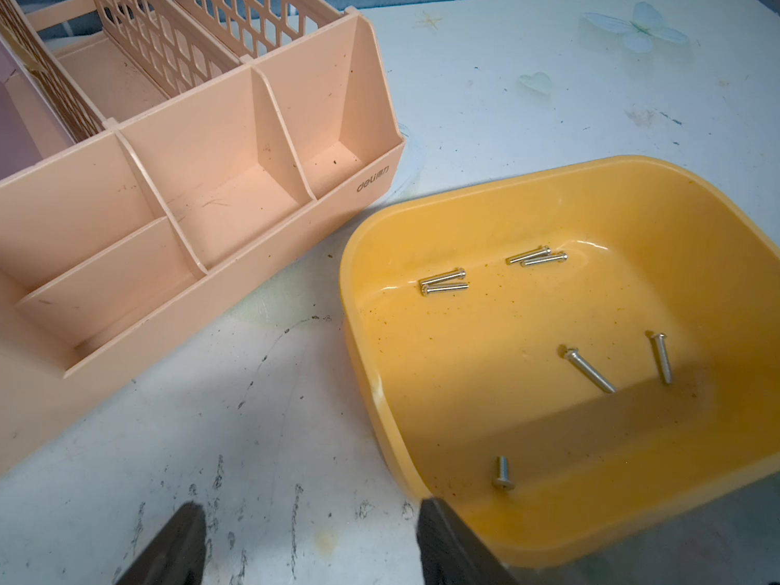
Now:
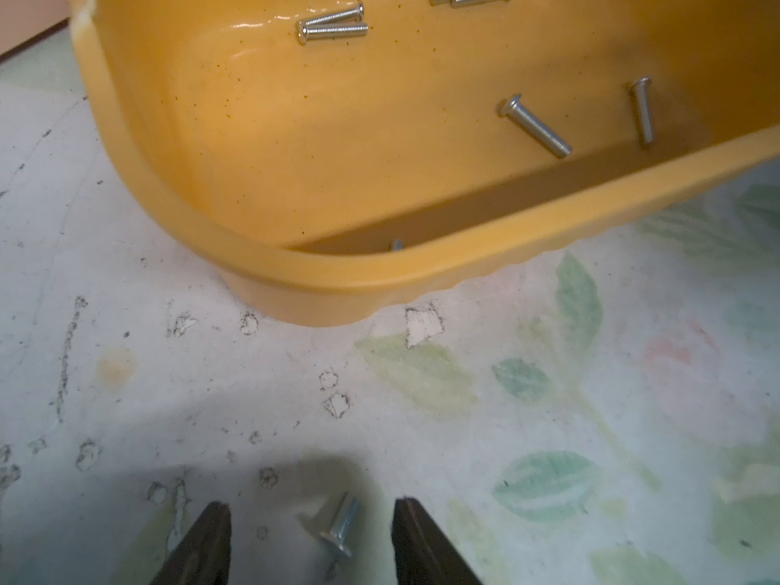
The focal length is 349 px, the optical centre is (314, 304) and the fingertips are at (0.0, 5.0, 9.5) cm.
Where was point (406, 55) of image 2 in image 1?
[494, 305]
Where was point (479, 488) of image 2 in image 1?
out of view
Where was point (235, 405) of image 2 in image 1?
[404, 574]
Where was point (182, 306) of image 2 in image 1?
[363, 495]
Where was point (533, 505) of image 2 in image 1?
out of view
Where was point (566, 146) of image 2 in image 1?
[609, 384]
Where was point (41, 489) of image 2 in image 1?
out of view
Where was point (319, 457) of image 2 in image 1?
out of view
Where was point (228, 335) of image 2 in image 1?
[394, 519]
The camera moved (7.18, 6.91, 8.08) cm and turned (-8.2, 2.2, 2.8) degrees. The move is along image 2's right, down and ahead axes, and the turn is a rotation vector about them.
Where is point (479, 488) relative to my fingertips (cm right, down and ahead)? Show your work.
In image 1: out of view, so can't triangulate
Depth by eye: about 11.3 cm
Right of the camera: about 5.4 cm
Down from the camera: about 5.6 cm
Offset = (right, down, depth) - fingertips = (5.4, 5.6, 11.3) - (0.0, 5.0, 9.5) = (5.4, 0.6, 1.8) cm
Between the fingers? no
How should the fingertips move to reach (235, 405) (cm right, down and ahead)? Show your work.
In image 1: (404, 574)
Lens distortion: small
Without the rotation = (404, 574) rotated by (8.2, -2.2, -2.8) degrees = (393, 496)
Parallax in x = 393 - 235 = 158 px
Pixels from centre = 393 - 314 = 79 px
Depth = (focal length * move right - pixels from centre * move ahead) / parallax = (349 * 7.18 - 79 * 8.08) / 158 = (2505.82 - 638.32) / 158 = 1867.5 / 158 = 11.8 cm
Right of the camera: about -2.7 cm
Down from the camera: about 3.2 cm
Offset = (right, down, depth) - fingertips = (-2.7, 3.2, 11.8) - (0.0, 5.0, 9.5) = (-2.7, -1.8, 2.3) cm
Between the fingers? no
